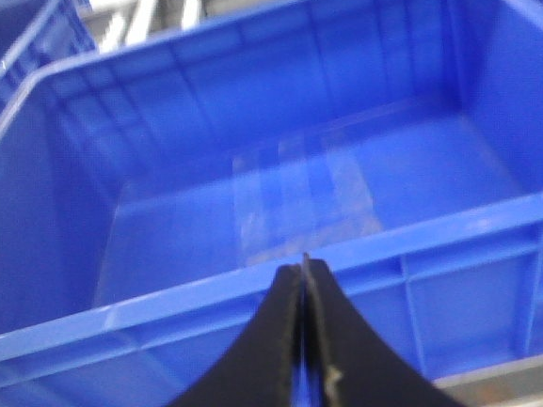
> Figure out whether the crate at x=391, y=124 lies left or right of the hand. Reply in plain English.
That's right.
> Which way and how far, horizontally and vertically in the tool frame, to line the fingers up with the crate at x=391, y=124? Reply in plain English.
Move 4.0 inches to the right and 2.1 inches down.
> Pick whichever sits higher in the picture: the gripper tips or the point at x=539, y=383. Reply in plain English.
The gripper tips are higher in the picture.
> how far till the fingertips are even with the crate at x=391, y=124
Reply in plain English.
Around 14.6 inches to go.
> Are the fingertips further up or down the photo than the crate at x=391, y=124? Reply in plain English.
The fingertips are further down in the photo.
